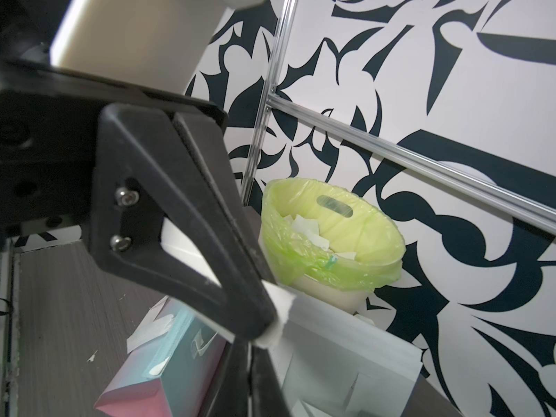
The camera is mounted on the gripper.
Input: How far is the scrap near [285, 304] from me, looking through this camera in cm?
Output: Roughly 7.4 centimetres
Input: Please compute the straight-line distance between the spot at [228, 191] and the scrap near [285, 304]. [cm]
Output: Roughly 4.2 centimetres
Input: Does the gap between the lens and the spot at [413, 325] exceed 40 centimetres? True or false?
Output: True
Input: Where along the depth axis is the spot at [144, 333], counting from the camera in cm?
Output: Roughly 30.4 centimetres
